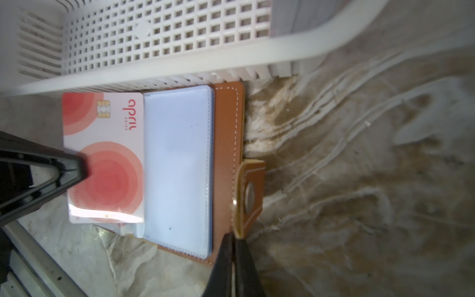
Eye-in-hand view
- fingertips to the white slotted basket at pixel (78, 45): Left: 0.147m; up: 0.097m; forward: 0.123m.
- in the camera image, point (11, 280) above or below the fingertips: Below.
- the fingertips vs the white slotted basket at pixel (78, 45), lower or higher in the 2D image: Lower.
